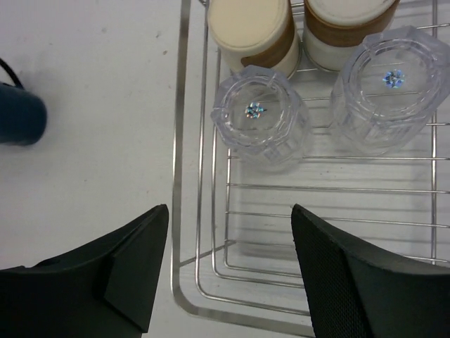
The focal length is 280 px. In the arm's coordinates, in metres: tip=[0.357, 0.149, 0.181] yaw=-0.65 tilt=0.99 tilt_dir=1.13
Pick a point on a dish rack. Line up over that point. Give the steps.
Dish rack: at (236, 270)
Spot straight below the gripper: (275, 201)
Gap right in the picture ≈ -0.046 m
Gap up in the picture ≈ -0.079 m
Picture right, in the arm's axes = (cos(yaw), sin(yaw)) = (cos(-0.65), sin(-0.65)) = (0.796, -0.605)
Picture up, in the arm's axes = (-sin(yaw), cos(yaw)) = (0.605, 0.796)
Move = gap right · picture right + gap up · picture up = -0.046 · (0.796, -0.605) + (-0.079) · (0.605, 0.796) = (-0.084, -0.035) m
New position = tip + move = (0.357, 0.149) + (-0.084, -0.035) = (0.273, 0.114) m
Length of the move = √((-0.084)² + (-0.035)²) = 0.091 m
Already lined up (within 0.02 m)? 0.091 ≥ 0.02, so no
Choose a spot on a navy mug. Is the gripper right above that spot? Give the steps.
Navy mug: at (22, 109)
Spot straight below the gripper: (275, 201)
Gap right in the picture ≈ -0.333 m
Gap up in the picture ≈ 0.124 m
Picture right, in the arm's axes = (cos(yaw), sin(yaw)) = (cos(-0.65), sin(-0.65)) = (0.796, -0.605)
Picture up, in the arm's axes = (-sin(yaw), cos(yaw)) = (0.605, 0.796)
Move = gap right · picture right + gap up · picture up = -0.333 · (0.796, -0.605) + 0.124 · (0.605, 0.796) = (-0.190, 0.300) m
New position = tip + move = (0.357, 0.149) + (-0.190, 0.300) = (0.167, 0.449) m
Length of the move = √((-0.190)² + 0.300²) = 0.355 m
Lined up (within 0.02 m)? 0.355 ≥ 0.02, so no
